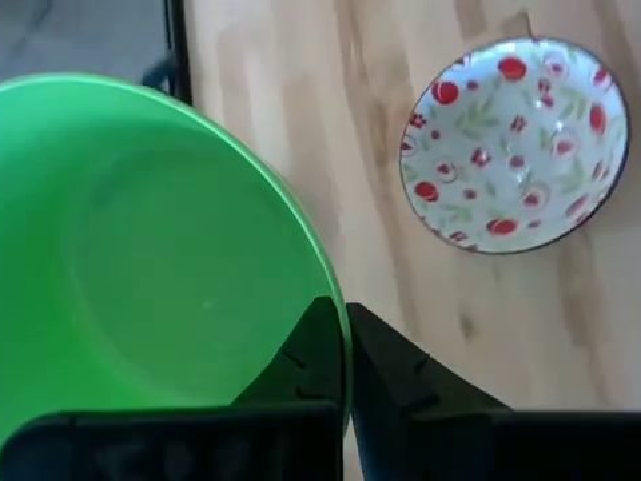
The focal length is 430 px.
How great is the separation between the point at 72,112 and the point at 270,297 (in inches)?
2.94

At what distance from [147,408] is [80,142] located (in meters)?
0.091

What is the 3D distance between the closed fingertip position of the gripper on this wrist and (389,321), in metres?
0.239

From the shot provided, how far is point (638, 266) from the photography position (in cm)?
24.5

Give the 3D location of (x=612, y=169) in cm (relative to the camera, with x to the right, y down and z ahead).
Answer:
(14.1, -3.5, 21.3)

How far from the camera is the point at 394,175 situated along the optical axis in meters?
0.345

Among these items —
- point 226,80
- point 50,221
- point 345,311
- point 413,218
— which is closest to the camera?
point 345,311

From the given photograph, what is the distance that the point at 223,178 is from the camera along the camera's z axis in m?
0.127

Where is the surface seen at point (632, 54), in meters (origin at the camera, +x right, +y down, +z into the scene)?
(0.179, -0.107, 0.252)

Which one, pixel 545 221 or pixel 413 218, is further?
pixel 413 218

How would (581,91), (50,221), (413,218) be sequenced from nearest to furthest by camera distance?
(50,221) → (581,91) → (413,218)

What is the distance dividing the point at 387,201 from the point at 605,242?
0.149 meters

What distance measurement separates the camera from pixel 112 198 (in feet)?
0.435

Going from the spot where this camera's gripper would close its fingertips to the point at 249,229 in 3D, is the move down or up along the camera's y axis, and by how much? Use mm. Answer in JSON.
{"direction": "up", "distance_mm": 24}

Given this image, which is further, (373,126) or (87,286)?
(373,126)

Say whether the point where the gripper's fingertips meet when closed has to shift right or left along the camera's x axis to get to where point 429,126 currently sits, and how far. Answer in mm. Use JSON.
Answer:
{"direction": "right", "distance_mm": 64}

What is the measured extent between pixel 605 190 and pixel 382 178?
0.169 metres

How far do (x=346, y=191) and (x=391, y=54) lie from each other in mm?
117

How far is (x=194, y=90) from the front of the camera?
522 millimetres

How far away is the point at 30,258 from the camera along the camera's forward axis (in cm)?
12.9

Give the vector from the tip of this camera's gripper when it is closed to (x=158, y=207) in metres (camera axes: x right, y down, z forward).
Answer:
(-0.057, -0.030, 0.024)

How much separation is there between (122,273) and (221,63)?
16.34 inches

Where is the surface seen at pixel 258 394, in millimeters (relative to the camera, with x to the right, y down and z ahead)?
(-9, 22, 62)

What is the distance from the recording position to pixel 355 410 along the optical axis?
90 mm

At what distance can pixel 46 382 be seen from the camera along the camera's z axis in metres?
0.136

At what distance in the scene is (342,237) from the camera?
37.4 centimetres

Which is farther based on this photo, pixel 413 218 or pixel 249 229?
pixel 413 218
